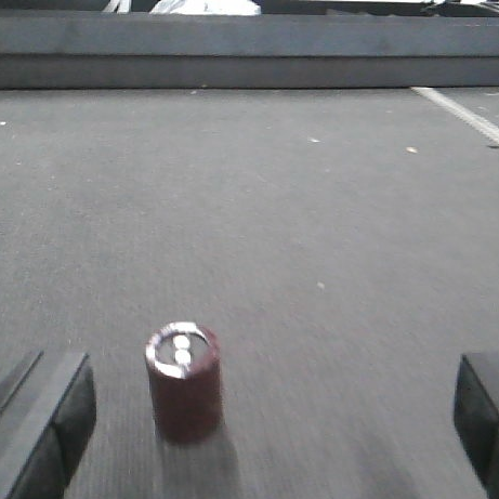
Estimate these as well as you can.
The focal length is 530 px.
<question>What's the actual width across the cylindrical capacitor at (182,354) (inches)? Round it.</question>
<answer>Approximately 1 in</answer>
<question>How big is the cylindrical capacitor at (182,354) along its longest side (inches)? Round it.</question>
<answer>Approximately 2 in</answer>
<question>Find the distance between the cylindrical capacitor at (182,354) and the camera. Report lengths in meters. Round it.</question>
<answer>Approximately 0.20 m</answer>
